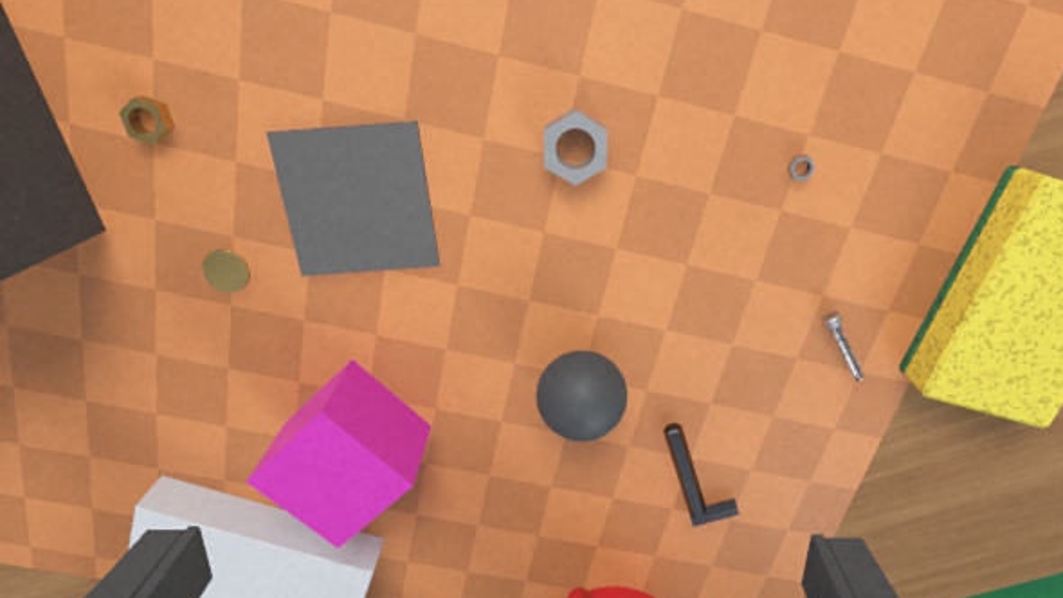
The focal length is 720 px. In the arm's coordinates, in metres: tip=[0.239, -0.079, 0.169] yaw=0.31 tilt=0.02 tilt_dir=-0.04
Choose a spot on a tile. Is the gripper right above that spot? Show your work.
Tile: at (355, 197)
Going straight down, the gripper lands at: (538, 225)
Error right in the image ≈ -0.079 m
Error up in the image ≈ 0.013 m
Image right, in the arm's axes = (cos(yaw), sin(yaw)) = (cos(0.31), sin(0.31)) = (0.952, 0.305)
Image up, in the arm's axes = (-sin(yaw), cos(yaw)) = (-0.305, 0.952)
Move = error right · image right + error up · image up = -0.079 · (0.952, 0.305) + 0.013 · (-0.305, 0.952) = (-0.079, -0.012) m
Target = tip + move = (0.239, -0.079) + (-0.079, -0.012) = (0.160, -0.091) m
Distance to move = √((-0.079)² + (-0.012)²) = 0.080 m
Lined up (within 0.02 m)? 0.080 ≥ 0.02, so no
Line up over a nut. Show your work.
Nut: at (581, 168)
Going straight down, the gripper lands at: (538, 225)
Error right in the image ≈ 0.017 m
Error up in the image ≈ 0.028 m
Image right, in the arm's axes = (cos(yaw), sin(yaw)) = (cos(0.31), sin(0.31)) = (0.952, 0.305)
Image up, in the arm's axes = (-sin(yaw), cos(yaw)) = (-0.305, 0.952)
Move = error right · image right + error up · image up = 0.017 · (0.952, 0.305) + 0.028 · (-0.305, 0.952) = (0.008, 0.032) m
Target = tip + move = (0.239, -0.079) + (0.008, 0.032) = (0.247, -0.047) m
Distance to move = √(0.008² + 0.032²) = 0.033 m
Lined up already (within 0.02 m)? 0.033 ≥ 0.02, so no
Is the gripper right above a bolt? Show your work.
Bolt: at (842, 341)
Going straight down, the gripper lands at: (538, 225)
Error right in the image ≈ 0.144 m
Error up in the image ≈ -0.052 m
Image right, in the arm's axes = (cos(yaw), sin(yaw)) = (cos(0.31), sin(0.31)) = (0.952, 0.305)
Image up, in the arm's axes = (-sin(yaw), cos(yaw)) = (-0.305, 0.952)
Move = error right · image right + error up · image up = 0.144 · (0.952, 0.305) + (-0.052) · (-0.305, 0.952) = (0.153, -0.006) m
Target = tip + move = (0.239, -0.079) + (0.153, -0.006) = (0.392, -0.085) m
Distance to move = √(0.153² + (-0.006)²) = 0.153 m
Lined up (within 0.02 m)? 0.153 ≥ 0.02, so no
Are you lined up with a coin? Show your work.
Coin: at (226, 271)
Going straight down, the gripper lands at: (538, 225)
Error right in the image ≈ -0.141 m
Error up in the image ≈ -0.022 m
Image right, in the arm's axes = (cos(yaw), sin(yaw)) = (cos(0.31), sin(0.31)) = (0.952, 0.305)
Image up, in the arm's axes = (-sin(yaw), cos(yaw)) = (-0.305, 0.952)
Move = error right · image right + error up · image up = -0.141 · (0.952, 0.305) + (-0.022) · (-0.305, 0.952) = (-0.128, -0.064) m
Target = tip + move = (0.239, -0.079) + (-0.128, -0.064) = (0.111, -0.143) m
Distance to move = √((-0.128)² + (-0.064)²) = 0.143 m
Lined up (within 0.02 m)? 0.143 ≥ 0.02, so no
